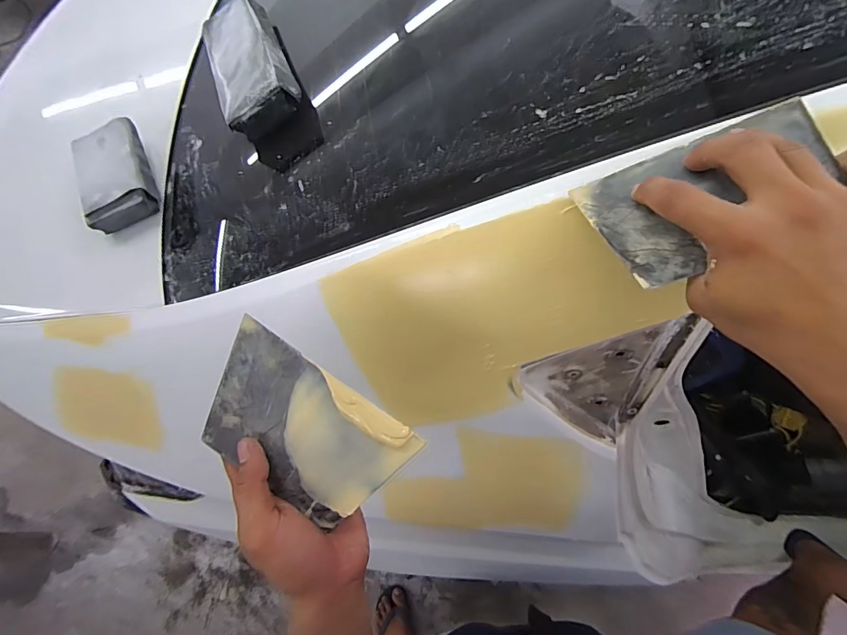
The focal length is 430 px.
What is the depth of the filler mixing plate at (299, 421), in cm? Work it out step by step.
Endpoints: (241, 320), (423, 448)
Actual size ~ 15.1 cm
Size in the image = sqrt((423 - 241)**2 + (448 - 320)**2) = 223 px
Depth = focal length * actual size / size in the image = 430 * 15.1 / 223 = 29.1 cm
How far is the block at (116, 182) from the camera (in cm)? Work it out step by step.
Endpoints: (95, 129), (129, 226)
Actual size ~ 12.3 cm
Size in the image = sqrt((129 - 95)**2 + (226 - 129)**2) = 103 px
Depth = focal length * actual size / size in the image = 430 * 12.3 / 103 = 51.3 cm
